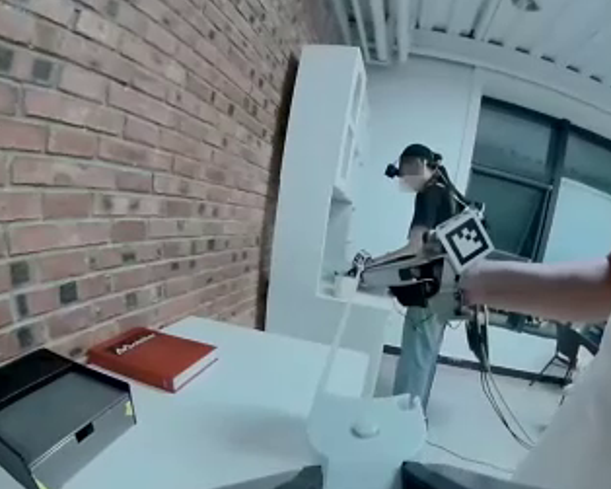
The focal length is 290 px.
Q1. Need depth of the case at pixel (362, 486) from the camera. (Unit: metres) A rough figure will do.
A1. 0.09m.

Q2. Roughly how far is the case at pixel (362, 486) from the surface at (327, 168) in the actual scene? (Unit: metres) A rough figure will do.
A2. 1.32m.

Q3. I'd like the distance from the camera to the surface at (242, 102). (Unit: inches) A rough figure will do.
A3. 43in.

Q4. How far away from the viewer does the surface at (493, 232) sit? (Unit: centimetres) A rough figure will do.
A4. 248cm.

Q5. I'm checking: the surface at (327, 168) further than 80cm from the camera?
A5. Yes.

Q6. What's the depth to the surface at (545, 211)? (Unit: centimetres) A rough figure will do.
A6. 230cm.

